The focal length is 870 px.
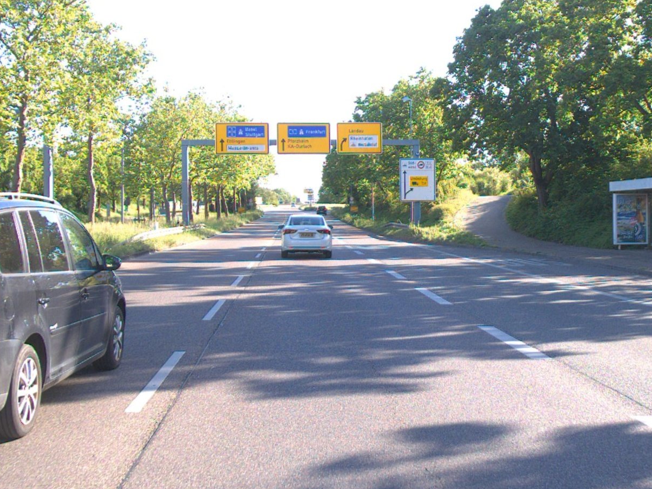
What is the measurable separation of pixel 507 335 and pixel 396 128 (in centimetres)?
5805

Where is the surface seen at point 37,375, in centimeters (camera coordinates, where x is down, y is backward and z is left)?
(89, -646, 205)

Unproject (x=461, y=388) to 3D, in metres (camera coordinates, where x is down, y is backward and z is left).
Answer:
(1.19, -7.51, -1.17)

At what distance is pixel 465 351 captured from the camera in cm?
957

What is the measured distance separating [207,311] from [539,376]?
652 centimetres

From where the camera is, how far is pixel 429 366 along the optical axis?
8658 millimetres

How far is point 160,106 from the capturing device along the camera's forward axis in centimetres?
6520

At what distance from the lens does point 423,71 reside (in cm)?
6305

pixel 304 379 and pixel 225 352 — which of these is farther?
pixel 225 352

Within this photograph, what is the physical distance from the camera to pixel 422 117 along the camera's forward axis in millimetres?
61807

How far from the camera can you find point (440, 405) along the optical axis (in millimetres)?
6874

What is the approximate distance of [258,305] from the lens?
14.3 metres

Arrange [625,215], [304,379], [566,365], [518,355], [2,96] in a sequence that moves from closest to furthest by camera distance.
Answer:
[304,379] < [566,365] < [518,355] < [2,96] < [625,215]

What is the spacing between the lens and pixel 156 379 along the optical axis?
7968 mm

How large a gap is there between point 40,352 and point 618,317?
28.8 ft

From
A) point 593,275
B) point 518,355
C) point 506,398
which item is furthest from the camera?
point 593,275

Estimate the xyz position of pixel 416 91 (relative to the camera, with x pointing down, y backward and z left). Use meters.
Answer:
(-10.65, -62.95, -6.63)

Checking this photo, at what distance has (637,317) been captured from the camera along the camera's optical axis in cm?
1252

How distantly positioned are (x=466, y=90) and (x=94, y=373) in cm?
3243

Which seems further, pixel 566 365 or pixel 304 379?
pixel 566 365

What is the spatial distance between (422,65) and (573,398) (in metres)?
57.1

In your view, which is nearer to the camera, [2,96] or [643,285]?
[643,285]

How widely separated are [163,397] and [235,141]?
166ft
